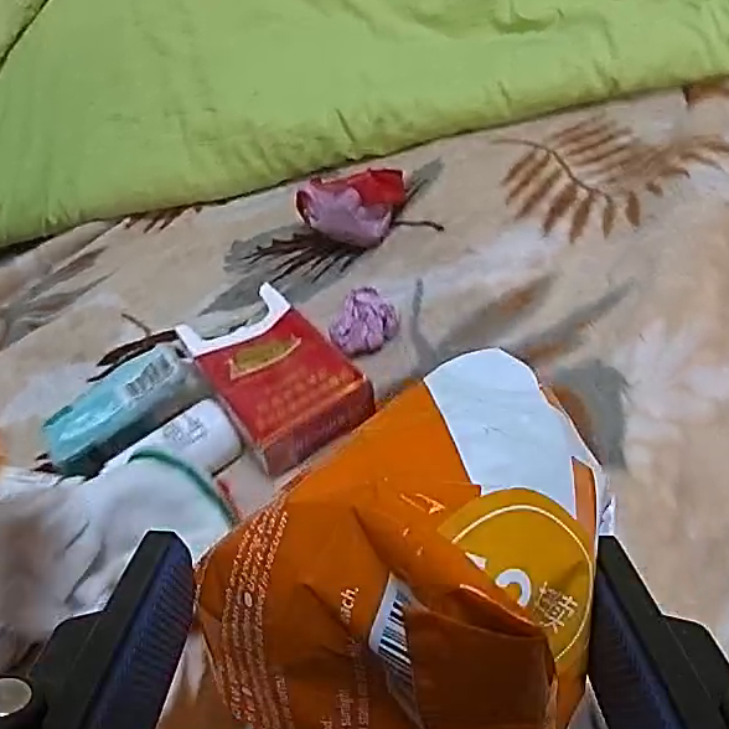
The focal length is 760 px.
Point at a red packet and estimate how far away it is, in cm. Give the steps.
Location: (282, 389)
Opposite edges: (232, 413), (334, 342)
Apparent size = √((334 - 232)² + (413 - 342)²) = 124 px
Actual size ≈ 5.5 cm
Distance from the camera = focal length × actual size / apparent size = 760 × 5.5 / 124 = 33.7 cm
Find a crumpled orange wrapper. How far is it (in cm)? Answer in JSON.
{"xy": [391, 587], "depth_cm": 9.5}
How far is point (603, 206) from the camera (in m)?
0.394
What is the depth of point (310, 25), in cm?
56.9
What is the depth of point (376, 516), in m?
0.097
